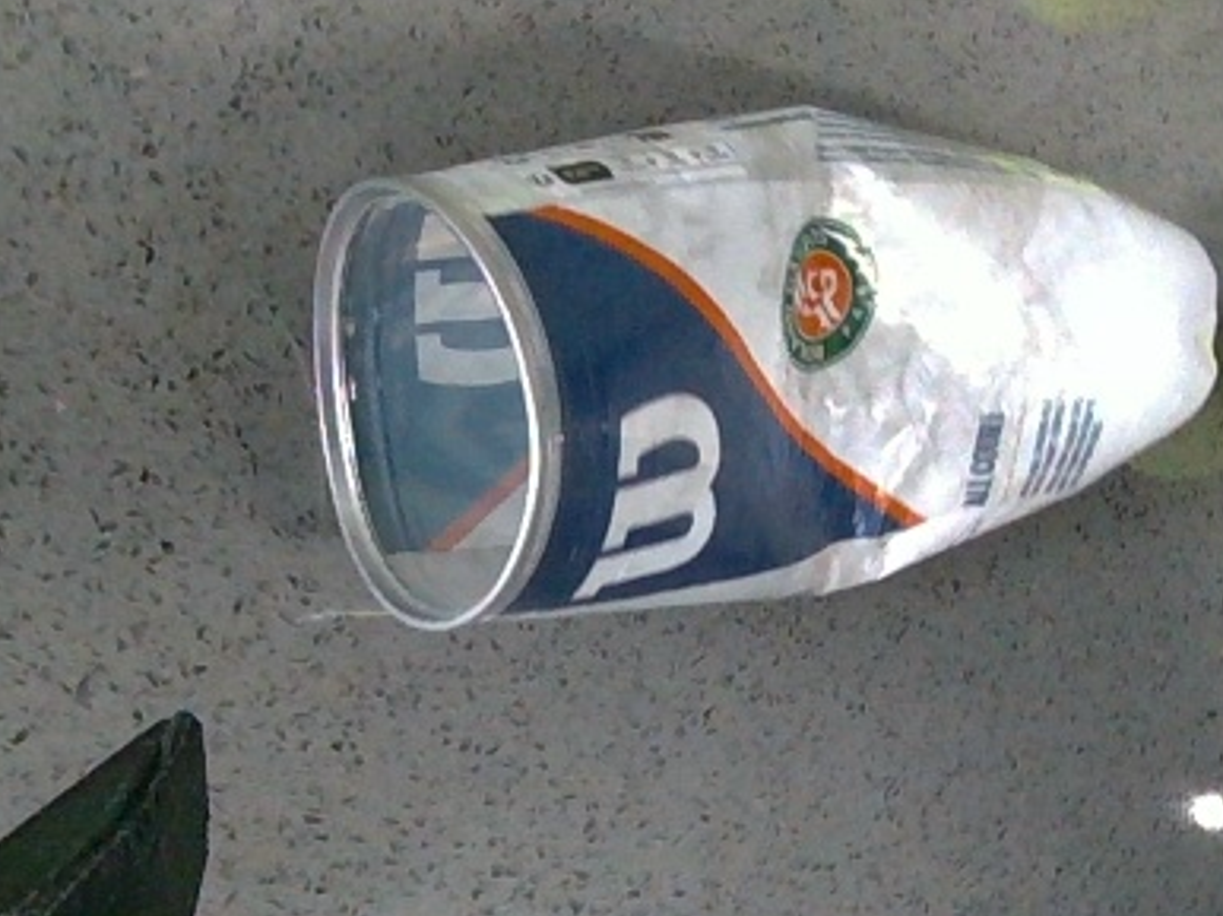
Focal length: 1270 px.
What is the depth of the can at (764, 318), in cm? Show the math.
Real size ≈ 8.4 cm
Endpoints: (739, 118), (798, 590)
Apparent size = sqrt((798 - 739)^2 + (590 - 118)^2) = 476 px
Depth = focal length * real size / apparent size = 1270 * 8.4 / 476 = 22.4 cm
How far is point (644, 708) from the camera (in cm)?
27.5
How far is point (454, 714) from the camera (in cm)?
24.9
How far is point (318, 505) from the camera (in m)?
0.24
